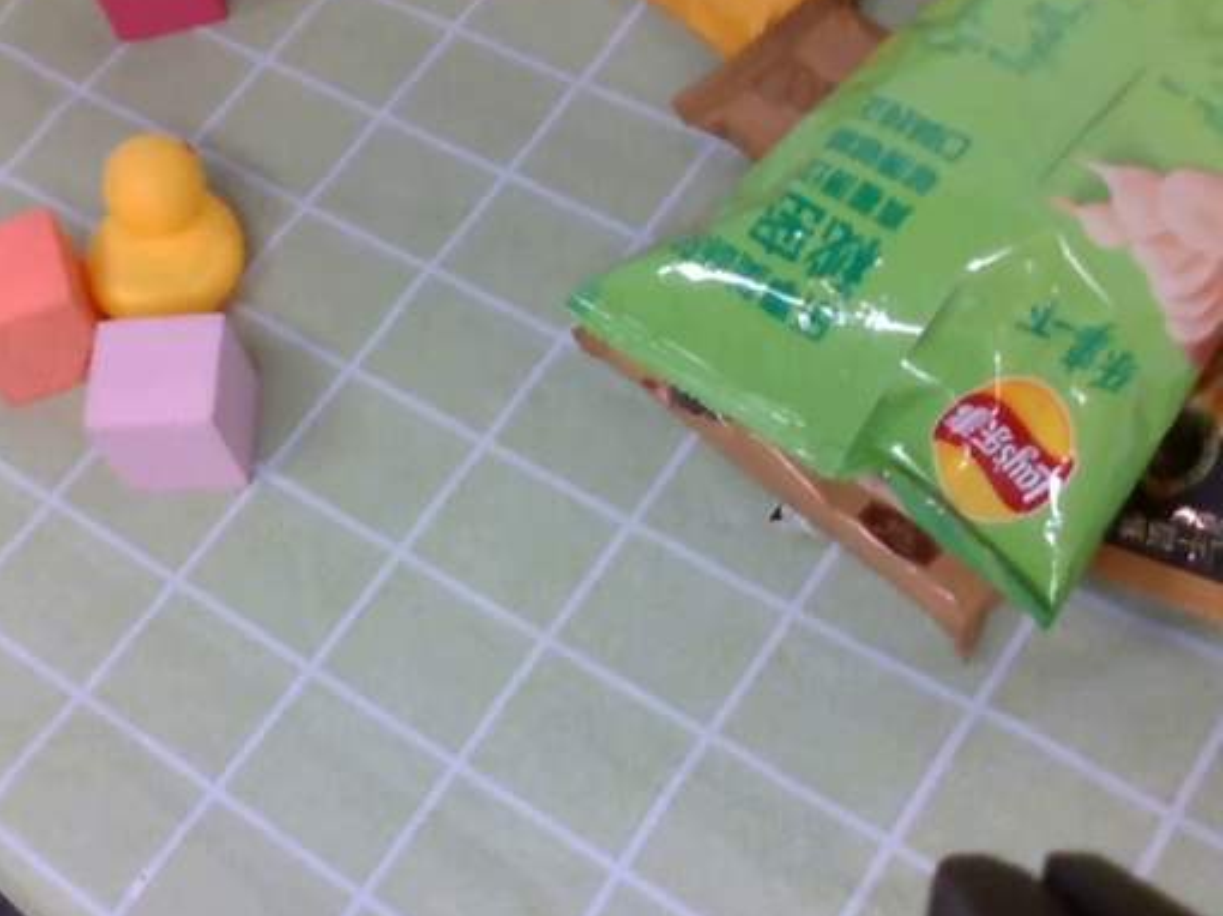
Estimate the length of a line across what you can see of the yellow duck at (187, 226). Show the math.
Real span ≈ 4.0 cm
Edge pixels: (97, 226), (238, 226)
Apparent span = 238 - 97 = 141 px
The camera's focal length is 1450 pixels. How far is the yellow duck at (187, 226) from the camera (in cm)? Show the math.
Depth = focal length × real span / apparent span = 1450 × 4.0 / 141 = 41.1 cm
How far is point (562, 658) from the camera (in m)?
0.375
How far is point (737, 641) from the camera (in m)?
0.369
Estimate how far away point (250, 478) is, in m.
0.412
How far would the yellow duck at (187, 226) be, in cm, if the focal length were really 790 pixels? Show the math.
Depth = focal length × real span / apparent span = 790 × 4.0 / 141 = 22.4 cm
